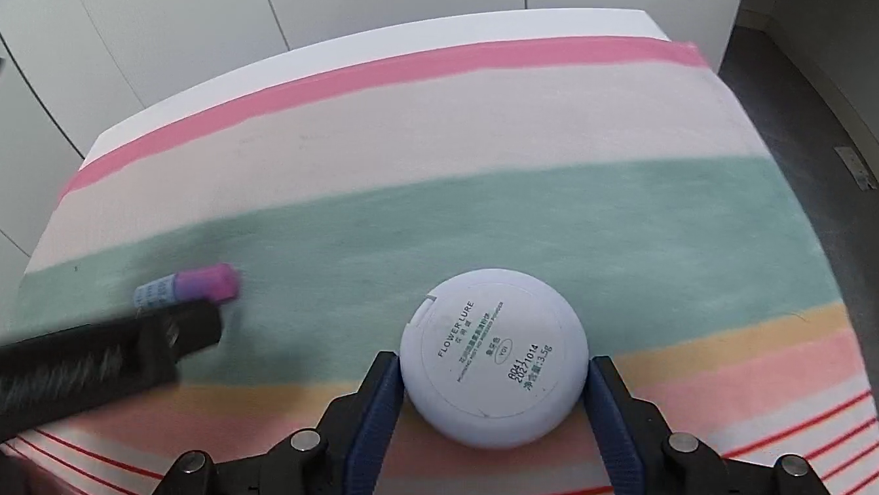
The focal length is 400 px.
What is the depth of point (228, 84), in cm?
24.0
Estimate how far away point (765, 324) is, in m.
0.126
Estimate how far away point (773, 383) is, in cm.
11.4
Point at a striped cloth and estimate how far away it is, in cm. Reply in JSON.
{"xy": [598, 166], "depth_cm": 16.8}
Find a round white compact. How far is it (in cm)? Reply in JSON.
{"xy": [493, 350], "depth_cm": 11.0}
